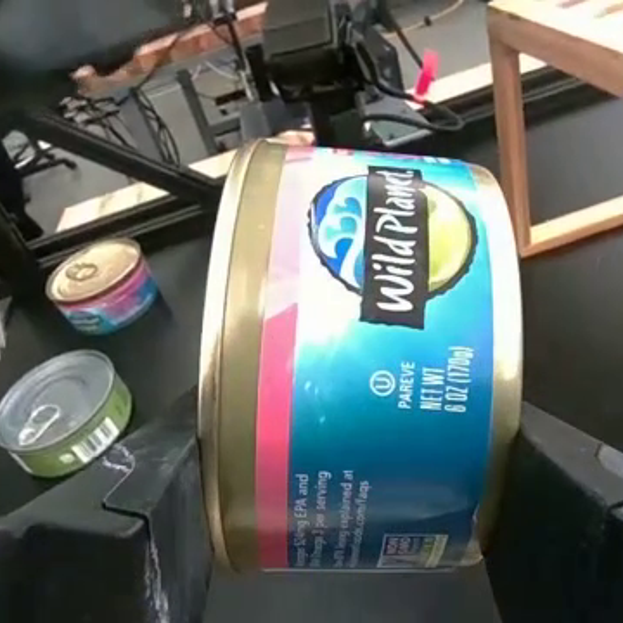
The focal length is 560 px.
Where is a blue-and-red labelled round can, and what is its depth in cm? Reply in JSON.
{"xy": [362, 352], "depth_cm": 8.0}
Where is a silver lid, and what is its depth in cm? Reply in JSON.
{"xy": [54, 398], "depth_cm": 37.7}
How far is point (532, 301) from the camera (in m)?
0.364
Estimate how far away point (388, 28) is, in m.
0.540
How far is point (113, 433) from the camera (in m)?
0.369
